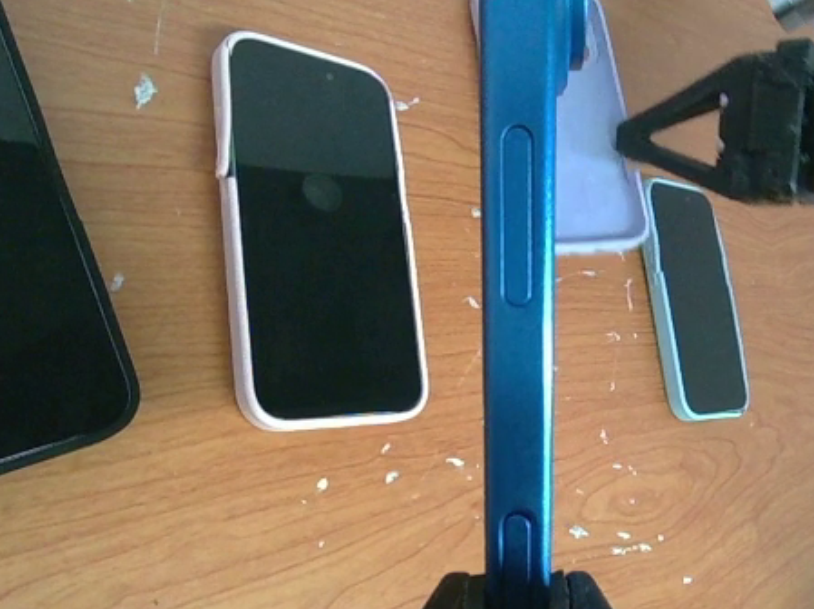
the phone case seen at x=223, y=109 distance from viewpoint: 25.3cm
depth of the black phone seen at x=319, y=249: 26.7cm
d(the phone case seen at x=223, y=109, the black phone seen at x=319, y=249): 5.9cm
